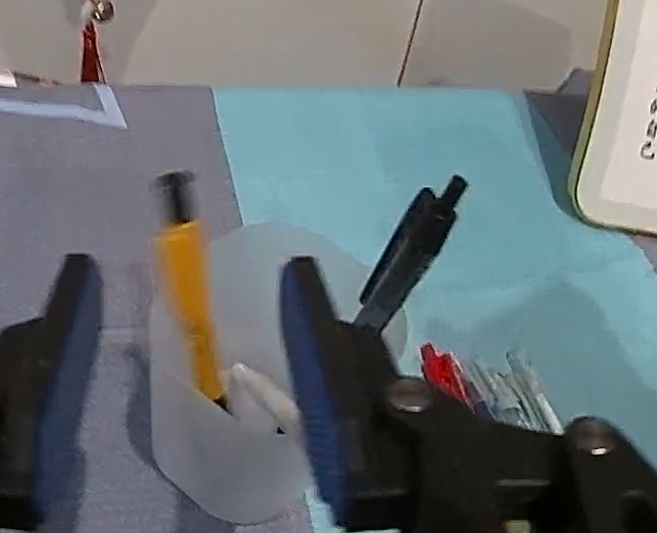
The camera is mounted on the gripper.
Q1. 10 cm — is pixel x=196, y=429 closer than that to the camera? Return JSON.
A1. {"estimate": false}

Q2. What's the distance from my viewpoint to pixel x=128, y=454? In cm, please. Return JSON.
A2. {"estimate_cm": 24.0}

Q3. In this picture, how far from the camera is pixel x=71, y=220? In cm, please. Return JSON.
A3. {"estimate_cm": 30.8}

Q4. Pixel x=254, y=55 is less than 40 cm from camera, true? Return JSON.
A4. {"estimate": false}

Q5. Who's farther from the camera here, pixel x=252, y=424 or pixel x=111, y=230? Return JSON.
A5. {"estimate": "pixel x=111, y=230"}

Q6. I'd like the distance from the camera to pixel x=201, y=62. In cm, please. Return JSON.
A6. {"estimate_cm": 62.6}

